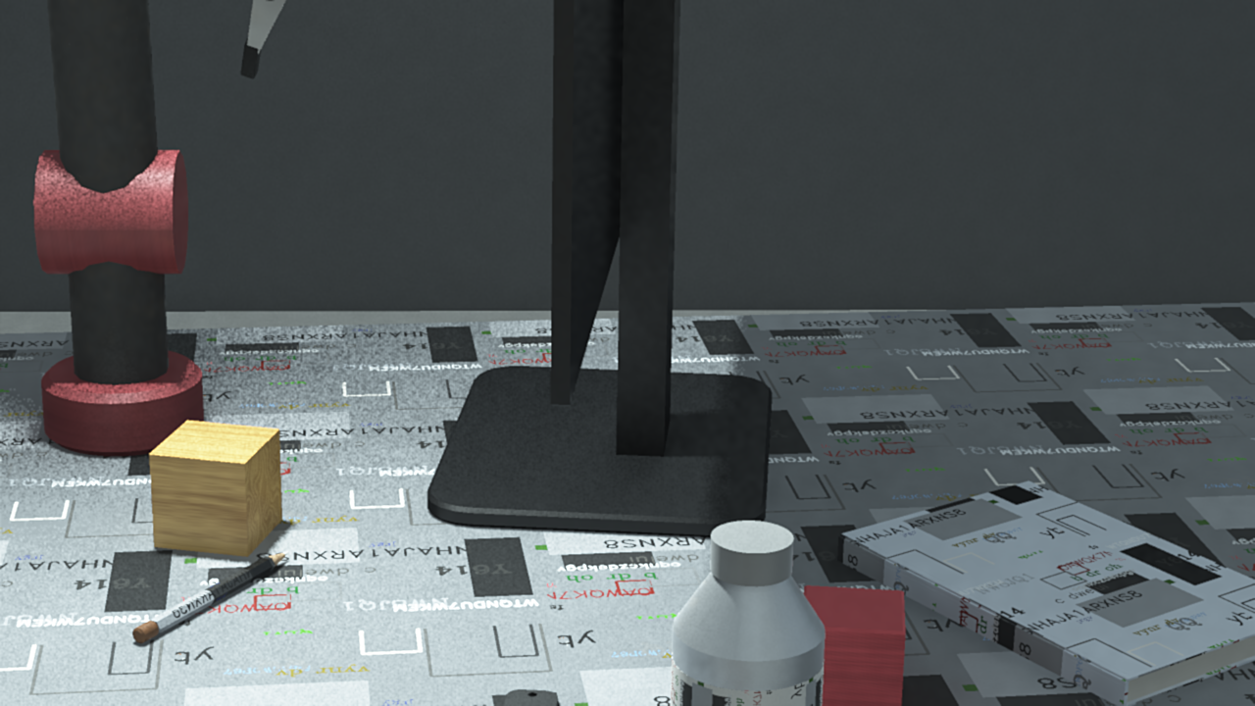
The distance between the lens and the cube located at (216,487) is 1.114m.
Measured from the camera, the closer of the bottle located at (748,627) and point (243,458) is the bottle located at (748,627).
The block located at (861,644) and point (994,568) are 0.151m apart.
